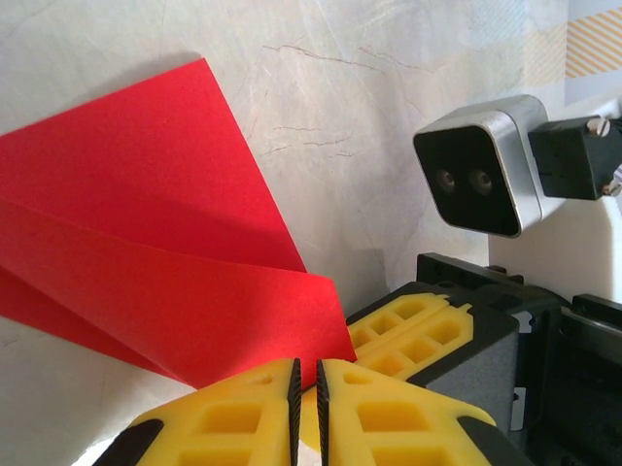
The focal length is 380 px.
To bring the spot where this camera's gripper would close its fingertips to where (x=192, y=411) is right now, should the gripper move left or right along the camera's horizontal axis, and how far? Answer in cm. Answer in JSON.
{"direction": "left", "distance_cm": 2.0}

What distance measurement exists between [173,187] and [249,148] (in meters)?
0.03

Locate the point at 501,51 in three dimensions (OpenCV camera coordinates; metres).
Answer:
(0.158, -0.147, 0.304)

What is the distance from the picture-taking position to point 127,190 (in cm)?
8.8

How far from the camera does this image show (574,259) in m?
0.13

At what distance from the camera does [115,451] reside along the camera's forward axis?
55mm

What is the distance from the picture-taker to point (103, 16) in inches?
3.30

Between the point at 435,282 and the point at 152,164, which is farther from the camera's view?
the point at 435,282

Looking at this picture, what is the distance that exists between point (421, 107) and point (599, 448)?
0.524 ft

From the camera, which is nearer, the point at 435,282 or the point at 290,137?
the point at 290,137

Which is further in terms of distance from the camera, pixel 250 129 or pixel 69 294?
pixel 250 129

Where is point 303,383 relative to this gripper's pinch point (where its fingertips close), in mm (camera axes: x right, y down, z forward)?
(-1, 11, 24)

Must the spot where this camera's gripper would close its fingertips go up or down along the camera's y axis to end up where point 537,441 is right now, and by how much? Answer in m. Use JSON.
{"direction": "down", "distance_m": 0.035}

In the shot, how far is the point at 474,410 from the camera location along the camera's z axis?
0.213ft

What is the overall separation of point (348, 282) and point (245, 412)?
93mm

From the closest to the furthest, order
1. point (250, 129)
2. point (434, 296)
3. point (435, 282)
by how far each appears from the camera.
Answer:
point (250, 129) → point (434, 296) → point (435, 282)

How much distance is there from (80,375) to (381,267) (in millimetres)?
128

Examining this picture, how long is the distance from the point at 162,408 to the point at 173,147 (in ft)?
0.20

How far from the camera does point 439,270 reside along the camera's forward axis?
0.552 feet

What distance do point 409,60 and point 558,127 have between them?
10.1cm

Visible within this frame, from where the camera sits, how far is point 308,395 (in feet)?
0.38

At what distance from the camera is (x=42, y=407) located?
0.08 metres

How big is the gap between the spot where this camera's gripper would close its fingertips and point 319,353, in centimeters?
2.5

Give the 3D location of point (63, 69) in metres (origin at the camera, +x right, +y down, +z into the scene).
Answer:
(-0.050, -0.034, 0.079)

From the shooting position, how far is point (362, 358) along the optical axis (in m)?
0.12

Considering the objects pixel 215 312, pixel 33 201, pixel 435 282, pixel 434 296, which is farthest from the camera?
pixel 435 282

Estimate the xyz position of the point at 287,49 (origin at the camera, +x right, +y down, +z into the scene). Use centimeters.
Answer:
(-0.6, -6.2, 12.6)
